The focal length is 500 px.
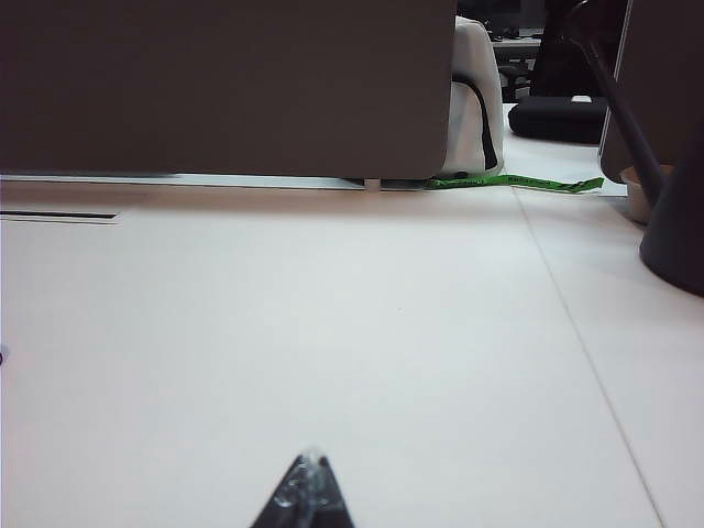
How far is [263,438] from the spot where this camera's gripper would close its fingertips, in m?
0.23

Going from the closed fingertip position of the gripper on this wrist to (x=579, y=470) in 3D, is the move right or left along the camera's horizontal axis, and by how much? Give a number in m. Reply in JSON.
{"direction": "right", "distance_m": 0.134}

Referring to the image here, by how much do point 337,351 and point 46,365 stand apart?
0.715 feet

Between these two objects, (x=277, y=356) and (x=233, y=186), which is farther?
(x=233, y=186)

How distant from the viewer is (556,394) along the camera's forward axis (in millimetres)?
340

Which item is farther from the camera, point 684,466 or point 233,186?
point 233,186

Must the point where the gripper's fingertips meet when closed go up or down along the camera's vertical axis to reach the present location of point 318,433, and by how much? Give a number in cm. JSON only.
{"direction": "down", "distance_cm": 7.0}

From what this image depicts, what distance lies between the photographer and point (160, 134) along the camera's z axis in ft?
2.33

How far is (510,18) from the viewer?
354.4cm

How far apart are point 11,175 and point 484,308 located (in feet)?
2.56

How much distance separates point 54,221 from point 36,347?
0.29 metres

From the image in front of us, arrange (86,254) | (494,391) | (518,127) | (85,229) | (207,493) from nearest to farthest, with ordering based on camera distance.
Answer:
(207,493), (494,391), (86,254), (85,229), (518,127)

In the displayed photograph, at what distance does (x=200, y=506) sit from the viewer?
26.9cm

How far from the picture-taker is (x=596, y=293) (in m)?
0.46

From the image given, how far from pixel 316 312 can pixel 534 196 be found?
39.7 cm

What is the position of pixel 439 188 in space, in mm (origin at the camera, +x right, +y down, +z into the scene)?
(117, -107, 723)

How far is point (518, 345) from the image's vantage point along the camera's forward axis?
0.39 meters

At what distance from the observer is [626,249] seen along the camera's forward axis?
53.7cm

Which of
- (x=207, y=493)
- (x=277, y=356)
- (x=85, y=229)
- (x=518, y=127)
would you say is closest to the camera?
(x=207, y=493)

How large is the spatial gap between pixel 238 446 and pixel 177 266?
10.40 inches

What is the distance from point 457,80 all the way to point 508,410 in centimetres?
51.5

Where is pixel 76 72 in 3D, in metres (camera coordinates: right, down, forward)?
(-0.380, -0.257, 0.677)

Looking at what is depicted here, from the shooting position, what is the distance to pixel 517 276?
0.49 metres

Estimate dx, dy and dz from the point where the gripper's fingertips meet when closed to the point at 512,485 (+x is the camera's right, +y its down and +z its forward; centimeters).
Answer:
(9.3, 8.6, 18.1)

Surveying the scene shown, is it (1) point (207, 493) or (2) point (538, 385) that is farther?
(2) point (538, 385)

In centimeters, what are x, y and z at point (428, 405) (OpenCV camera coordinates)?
(4.7, 9.5, 33.3)

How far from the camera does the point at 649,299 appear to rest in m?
0.45
